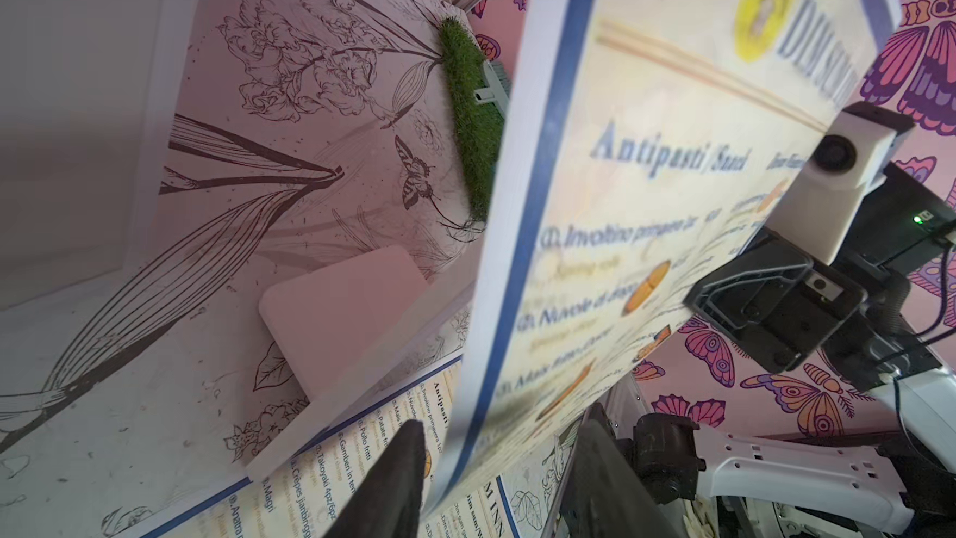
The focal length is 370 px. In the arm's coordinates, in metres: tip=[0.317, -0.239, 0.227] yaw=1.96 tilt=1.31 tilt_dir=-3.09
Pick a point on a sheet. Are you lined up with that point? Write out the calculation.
Sheet: at (649, 140)
Spot straight below the gripper: (197, 497)
Gap right in the image ~ -0.039 m, ignoring height (the point only appears right of the landing spot because of the viewpoint)
Gap up in the image ~ 0.028 m
Image right, in the arm's axes = (cos(yaw), sin(yaw)) = (cos(1.96), sin(1.96)) = (-0.379, 0.925)
Image up, in the arm's axes = (-sin(yaw), cos(yaw)) = (-0.925, -0.379)
Move = gap right * image right + gap up * image up = -0.039 * (-0.379, 0.925) + 0.028 * (-0.925, -0.379) = (-0.011, -0.047) m
Goal = tip + move = (0.317, -0.239) + (-0.011, -0.047) = (0.306, -0.286) m
Distance to move = sqrt((-0.011)**2 + (-0.047)**2) = 0.048 m
Lined up (within 0.02 m)? 0.048 >= 0.02, so no
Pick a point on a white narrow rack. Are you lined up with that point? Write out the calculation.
White narrow rack: at (339, 310)
Spot straight below the gripper: (197, 497)
Gap right in the image ~ 0.042 m
Gap up in the image ~ 0.120 m
Image right, in the arm's axes = (cos(yaw), sin(yaw)) = (cos(1.96), sin(1.96)) = (-0.379, 0.925)
Image up, in the arm's axes = (-sin(yaw), cos(yaw)) = (-0.925, -0.379)
Move = gap right * image right + gap up * image up = 0.042 * (-0.379, 0.925) + 0.120 * (-0.925, -0.379) = (-0.127, -0.007) m
Goal = tip + move = (0.317, -0.239) + (-0.127, -0.007) = (0.190, -0.246) m
Distance to move = sqrt((-0.127)**2 + (-0.007)**2) = 0.127 m
Lined up (within 0.02 m)? 0.127 >= 0.02, so no
